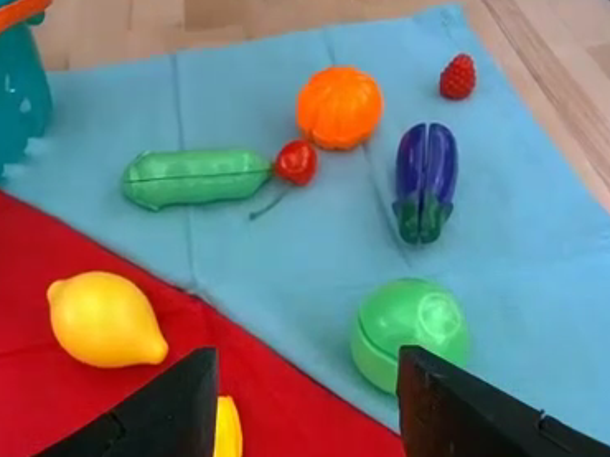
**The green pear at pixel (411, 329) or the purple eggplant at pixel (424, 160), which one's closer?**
the green pear

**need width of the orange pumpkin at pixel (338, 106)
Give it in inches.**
2.0 in

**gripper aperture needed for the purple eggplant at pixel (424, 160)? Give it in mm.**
31 mm

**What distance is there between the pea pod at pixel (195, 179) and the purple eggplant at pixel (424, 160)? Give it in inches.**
4.9 in

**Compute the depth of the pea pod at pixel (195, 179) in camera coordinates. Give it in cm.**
29.8 cm

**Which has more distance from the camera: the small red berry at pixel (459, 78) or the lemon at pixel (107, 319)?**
the small red berry

